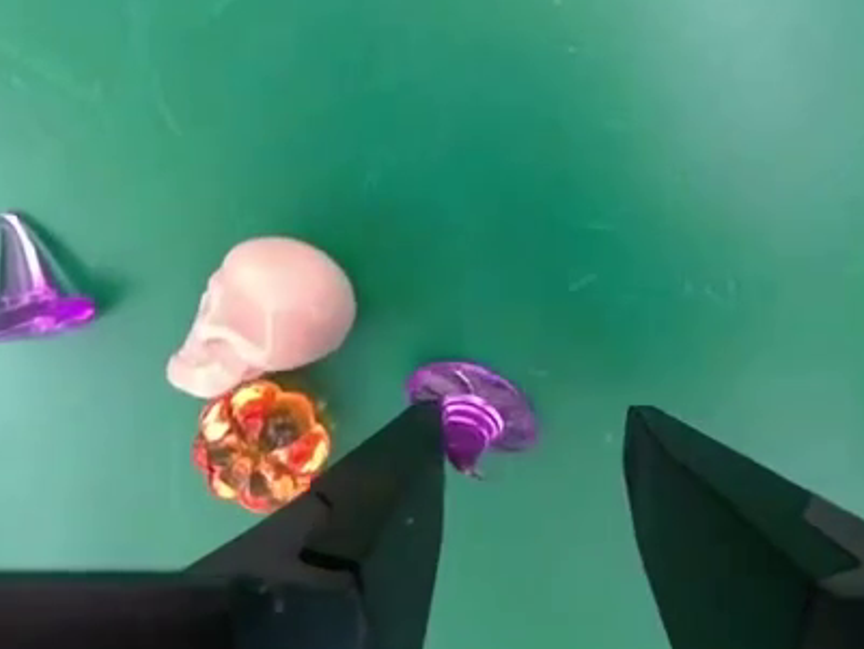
> What's the minimum gripper opening that fits around the larger whitish skull (millimeters)? Reply in plain English.
Width-wise, the larger whitish skull comes in at 24 mm.
